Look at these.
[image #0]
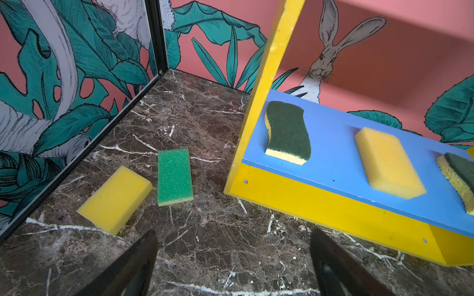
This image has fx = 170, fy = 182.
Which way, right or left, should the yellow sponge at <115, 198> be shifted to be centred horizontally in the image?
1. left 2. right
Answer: 2.
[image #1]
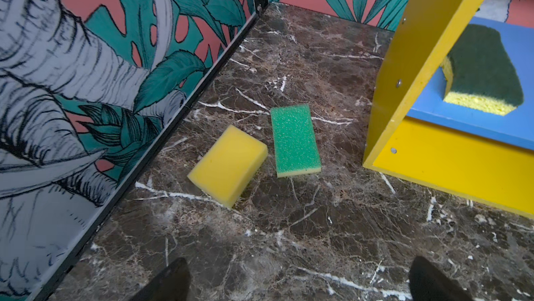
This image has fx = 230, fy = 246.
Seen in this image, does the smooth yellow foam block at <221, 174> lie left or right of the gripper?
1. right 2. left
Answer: 2.
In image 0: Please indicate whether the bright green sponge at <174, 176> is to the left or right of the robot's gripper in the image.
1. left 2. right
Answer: 1.
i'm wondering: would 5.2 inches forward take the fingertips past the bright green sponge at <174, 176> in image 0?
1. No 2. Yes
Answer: 1.
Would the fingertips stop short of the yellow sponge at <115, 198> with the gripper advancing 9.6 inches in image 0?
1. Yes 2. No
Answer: 2.
